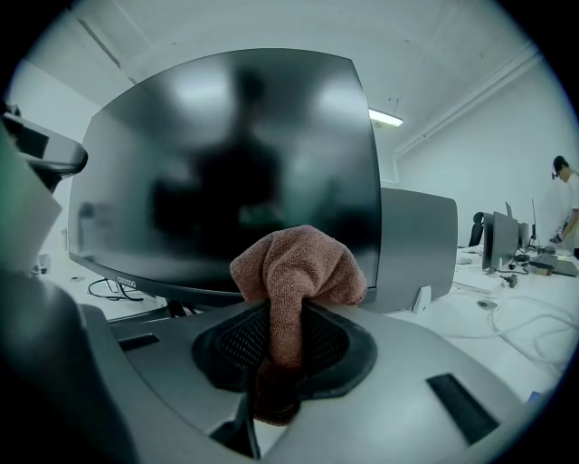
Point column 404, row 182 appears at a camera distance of 2.53m.
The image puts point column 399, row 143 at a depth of 2.44m.
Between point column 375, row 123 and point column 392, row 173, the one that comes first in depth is point column 375, row 123.
